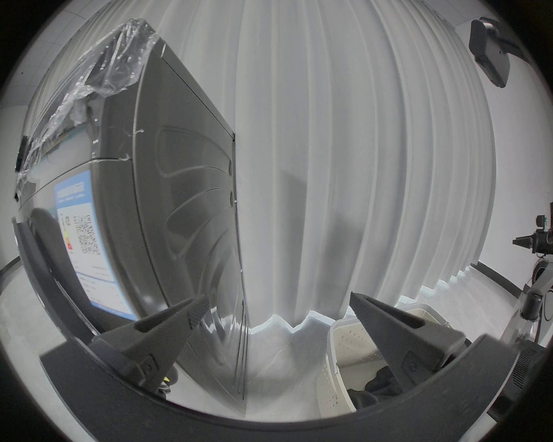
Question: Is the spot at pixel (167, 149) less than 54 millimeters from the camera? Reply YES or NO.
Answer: NO

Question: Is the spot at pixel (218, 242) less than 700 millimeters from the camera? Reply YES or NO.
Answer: YES

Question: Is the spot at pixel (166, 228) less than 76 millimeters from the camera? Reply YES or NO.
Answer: NO

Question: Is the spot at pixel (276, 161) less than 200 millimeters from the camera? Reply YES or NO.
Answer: NO

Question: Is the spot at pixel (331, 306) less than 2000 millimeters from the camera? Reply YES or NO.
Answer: YES

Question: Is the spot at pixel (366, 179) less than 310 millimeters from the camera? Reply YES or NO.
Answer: NO

